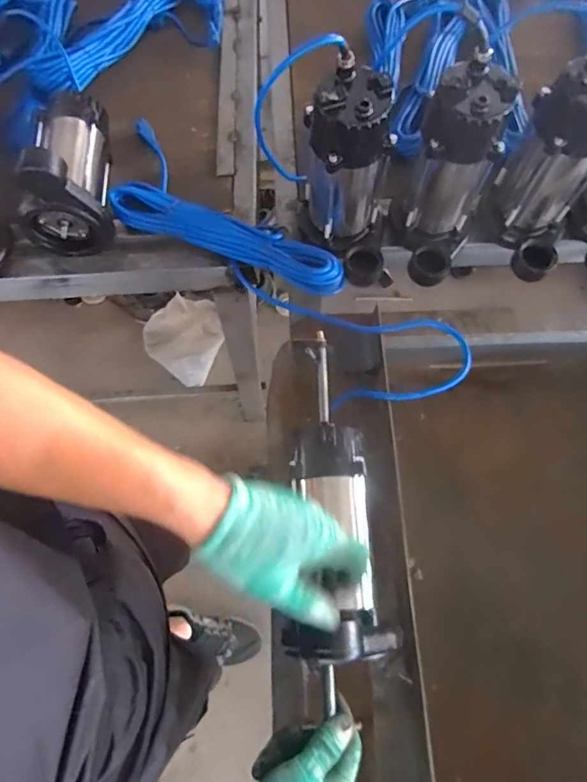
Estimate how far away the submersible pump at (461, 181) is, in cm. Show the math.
Edge pixels: (490, 49), (409, 275)
Physical size: about 30.1 cm
Size in pixels = sqrt((490 - 409)^2 + (275 - 49)^2) = 240 px
Focal length: about 480 px
Depth = focal length * physical size / size in pixels = 480 * 30.1 / 240 = 60.2 cm
